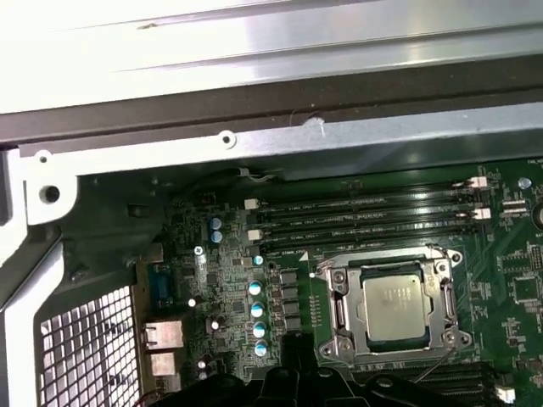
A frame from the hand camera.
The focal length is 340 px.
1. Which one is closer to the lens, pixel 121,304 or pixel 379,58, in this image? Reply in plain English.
Pixel 121,304, by the look of it.
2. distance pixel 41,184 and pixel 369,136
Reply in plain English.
Roughly 8.9 centimeters in a straight line.
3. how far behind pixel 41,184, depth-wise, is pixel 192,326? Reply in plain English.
I'd say 13.9 centimeters.
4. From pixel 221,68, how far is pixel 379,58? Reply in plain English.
Approximately 12.0 centimeters.
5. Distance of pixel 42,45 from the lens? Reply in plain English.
Depth: 26.7 centimeters.
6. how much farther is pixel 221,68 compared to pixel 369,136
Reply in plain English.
Estimated 17.3 centimeters.
